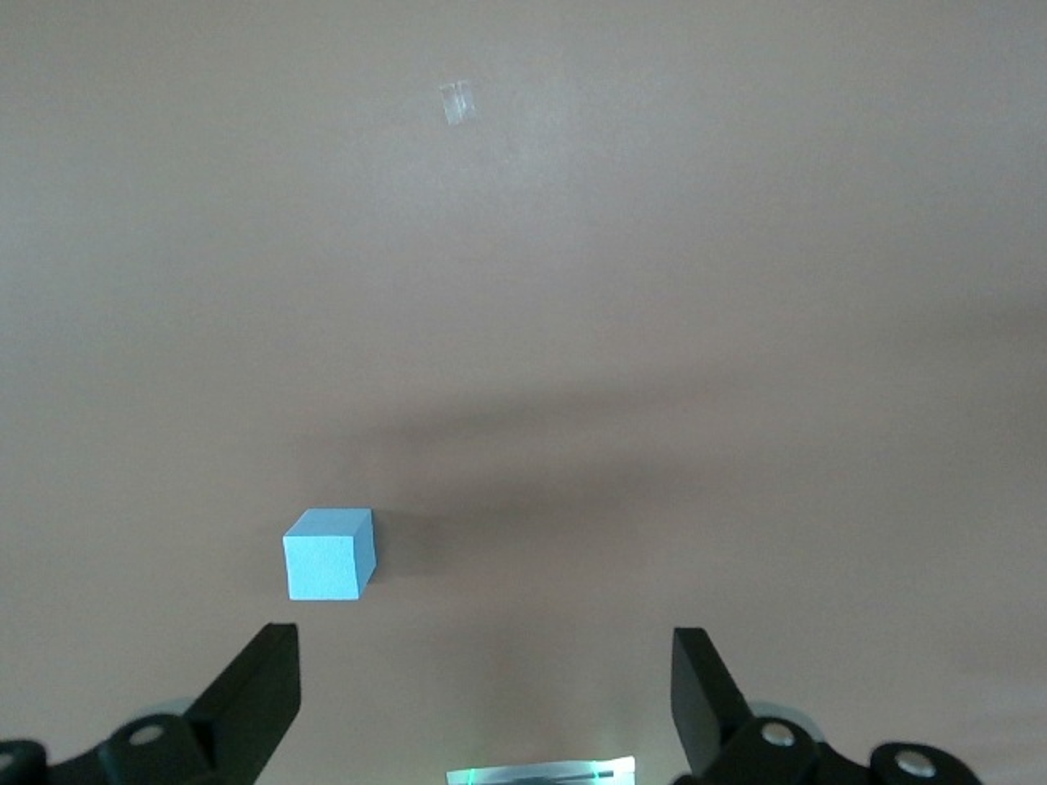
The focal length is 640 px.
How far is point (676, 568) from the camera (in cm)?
60.9
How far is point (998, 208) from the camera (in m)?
0.52
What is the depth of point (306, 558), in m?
0.53
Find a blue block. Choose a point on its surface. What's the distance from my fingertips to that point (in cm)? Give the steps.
Where the fingertips would meet: at (488, 639), depth ≈ 16.4 cm
Blue block: at (329, 548), depth ≈ 52.4 cm
Forward = object depth − fingertip depth = 52.4 − 16.4 = 36.0 cm
Right of the fingertips ≈ -15.4 cm
Down from the fingertips ≈ 6.1 cm
Distance = √(forward² + right² + down²) = √(36.0² + (-15.4)² + 6.1²) = 39.6 cm
